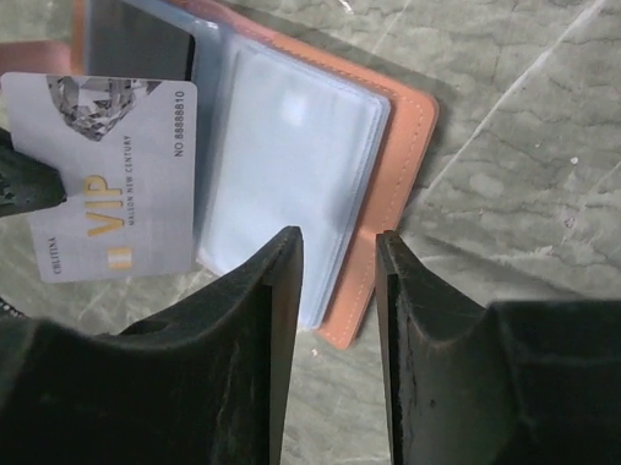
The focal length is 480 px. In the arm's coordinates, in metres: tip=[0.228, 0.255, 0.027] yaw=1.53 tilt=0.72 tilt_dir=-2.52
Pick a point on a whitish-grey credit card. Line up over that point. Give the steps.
Whitish-grey credit card: pixel (118, 135)
Spot straight below the gripper: (364, 221)
Error right in the image ≈ -0.074 m
Error up in the image ≈ 0.027 m
Image right, in the arm's axes = (cos(yaw), sin(yaw)) = (cos(1.53), sin(1.53)) = (0.041, 0.999)
Image up, in the arm's axes = (-sin(yaw), cos(yaw)) = (-0.999, 0.041)
Move = error right · image right + error up · image up = -0.074 · (0.041, 0.999) + 0.027 · (-0.999, 0.041) = (-0.030, -0.073) m
Target = tip + move = (0.228, 0.255) + (-0.030, -0.073) = (0.198, 0.182) m
Length of the move = √((-0.030)² + (-0.073)²) = 0.079 m
Lined up already (within 0.02 m)? 0.079 ≥ 0.02, so no
